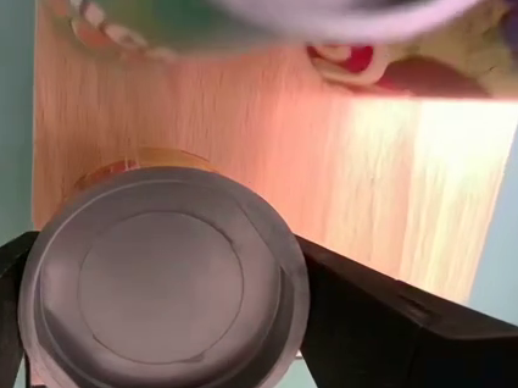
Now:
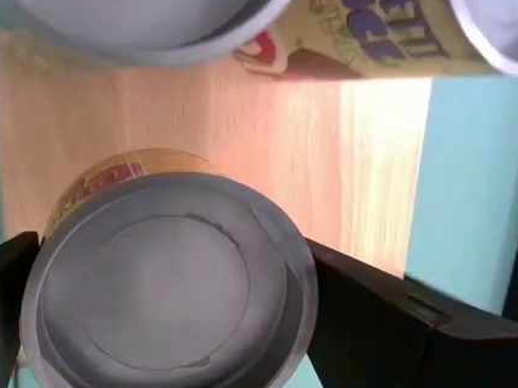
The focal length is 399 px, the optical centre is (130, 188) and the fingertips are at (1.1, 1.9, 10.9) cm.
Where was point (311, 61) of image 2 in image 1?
[418, 72]
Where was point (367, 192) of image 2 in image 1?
[435, 226]
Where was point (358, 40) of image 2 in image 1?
[510, 47]
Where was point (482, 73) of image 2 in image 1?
out of view
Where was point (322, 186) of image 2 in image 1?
[387, 215]
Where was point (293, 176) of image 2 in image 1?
[357, 202]
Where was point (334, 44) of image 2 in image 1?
[468, 52]
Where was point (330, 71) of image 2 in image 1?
[442, 85]
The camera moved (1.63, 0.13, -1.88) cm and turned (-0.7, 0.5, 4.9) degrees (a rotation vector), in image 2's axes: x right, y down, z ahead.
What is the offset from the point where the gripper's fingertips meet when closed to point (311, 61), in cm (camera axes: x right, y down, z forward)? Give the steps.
Same point in image 1: (418, 72)
Lens distortion: small
With the camera's turn undone = (418, 72) rotated by (0.7, -0.5, -4.9) degrees = (403, 43)
Shift in x = 403 - 311 = 92 px
Pixels from centre = 403 - 130 = 273 px
Depth = (focal length * move right - pixels from centre * move ahead) / shift = (399 * 1.63 - 273 * (-1.88)) / 92 = (650.37 - (-513.24)) / 92 = 1163.61 / 92 = 12.6 cm
Right of the camera = (x - centre x) * depth / focal length = (311 - 130) * 12.6 / 399 = 5.7 cm
Down from the camera = (y - centre y) * depth / focal length = (61 - 188) * 12.6 / 399 = -4.0 cm
Offset = (right, down, depth) - fingertips = (5.7, -4.0, 12.6) - (1.1, 1.9, 10.9) = (4.6, -5.9, 1.7) cm
If I closed now, would that point be between the fingertips? no
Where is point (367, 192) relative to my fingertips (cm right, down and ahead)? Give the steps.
Same point in image 1: (435, 226)
Lens distortion: small
With the camera's turn undone = (435, 226) rotated by (0.7, -0.5, -4.9) degrees = (431, 195)
Shift in x = 431 - 367 = 64 px
Pixels from centre = 431 - 130 = 301 px
Depth = (focal length * move right - pixels from centre * move ahead) / shift = (399 * 1.63 - 301 * (-1.88)) / 64 = (650.37 - (-565.88)) / 64 = 1216.25 / 64 = 19.0 cm
Right of the camera = (x - centre x) * depth / focal length = (367 - 130) * 19.0 / 399 = 11.3 cm
Down from the camera = (y - centre y) * depth / focal length = (192 - 188) * 19.0 / 399 = 0.2 cm
Offset = (right, down, depth) - fingertips = (11.3, 0.2, 19.0) - (1.1, 1.9, 10.9) = (10.2, -1.7, 8.1) cm
If I closed now, would that point be between the fingertips? no
